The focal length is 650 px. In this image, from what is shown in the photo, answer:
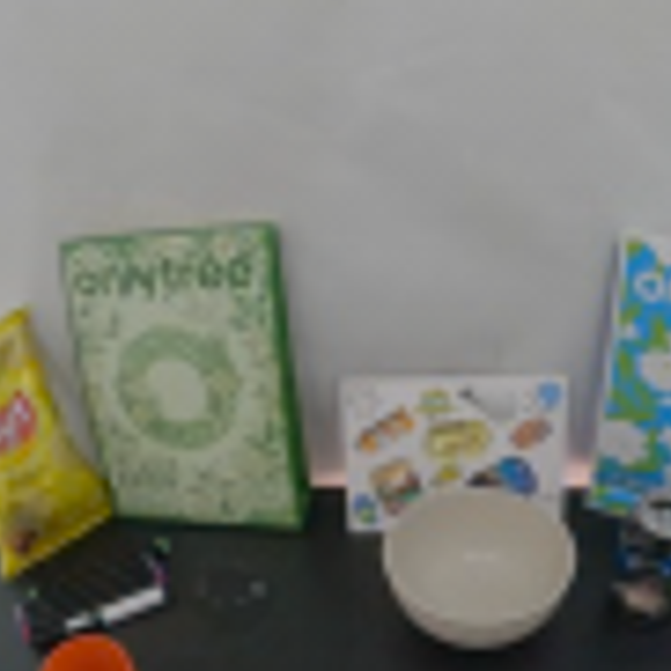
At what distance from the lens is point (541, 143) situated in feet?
1.539

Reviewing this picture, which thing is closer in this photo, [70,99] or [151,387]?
[70,99]

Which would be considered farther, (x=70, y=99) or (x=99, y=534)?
(x=99, y=534)

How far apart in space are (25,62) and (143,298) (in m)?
0.248

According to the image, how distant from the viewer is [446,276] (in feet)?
1.747

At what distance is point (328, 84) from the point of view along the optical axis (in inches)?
18.47

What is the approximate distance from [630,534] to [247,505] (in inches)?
14.09

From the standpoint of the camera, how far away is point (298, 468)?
1.982ft

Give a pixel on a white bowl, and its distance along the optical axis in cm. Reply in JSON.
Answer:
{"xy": [482, 571], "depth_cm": 52.2}

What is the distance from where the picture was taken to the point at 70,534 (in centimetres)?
61.3

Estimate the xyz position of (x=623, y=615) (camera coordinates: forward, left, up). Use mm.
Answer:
(450, -229, -227)

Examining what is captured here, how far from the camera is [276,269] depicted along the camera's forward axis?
529 millimetres

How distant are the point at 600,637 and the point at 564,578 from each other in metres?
0.075

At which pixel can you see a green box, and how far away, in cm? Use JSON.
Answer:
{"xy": [188, 372], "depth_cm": 56.6}

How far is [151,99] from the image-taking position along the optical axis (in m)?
0.489

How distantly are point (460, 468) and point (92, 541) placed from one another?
0.387 m

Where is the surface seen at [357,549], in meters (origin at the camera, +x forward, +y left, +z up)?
(0.581, -0.017, -0.199)

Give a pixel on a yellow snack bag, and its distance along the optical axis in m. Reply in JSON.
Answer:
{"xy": [11, 438], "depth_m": 0.569}

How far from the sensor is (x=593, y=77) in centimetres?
43.8

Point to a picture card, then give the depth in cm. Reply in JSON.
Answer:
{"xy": [453, 446], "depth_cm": 58.2}
